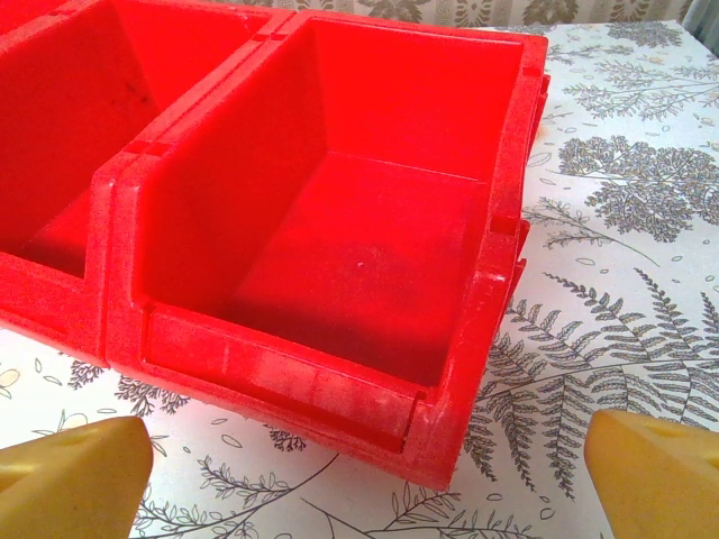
I want the one farther from the camera, the surface at (133, 239) or the surface at (565, 210).
[1] the surface at (565, 210) [2] the surface at (133, 239)

1

How far off is the surface at (565, 210) from the surface at (312, 325)?
[1] 14.7 cm [2] 8.4 cm

1

What's the as-the-crow-flies distance from the surface at (133, 239) to the surface at (192, 464)?
[1] 35.9 cm [2] 17.2 cm [3] 8.3 cm [4] 4.0 cm

3

